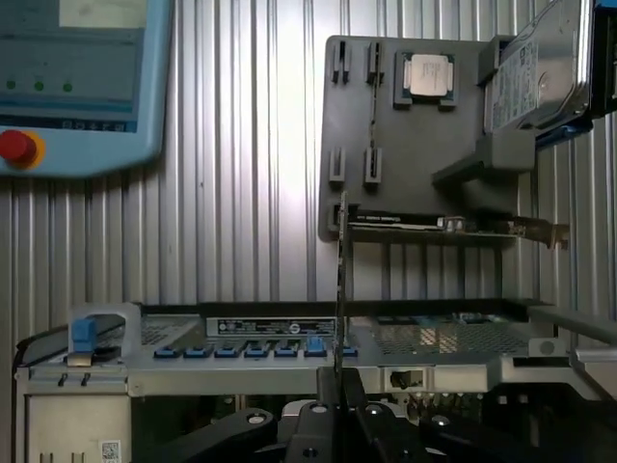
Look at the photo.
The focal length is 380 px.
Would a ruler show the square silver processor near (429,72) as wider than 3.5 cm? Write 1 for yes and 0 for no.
1
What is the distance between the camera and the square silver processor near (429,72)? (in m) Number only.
0.38
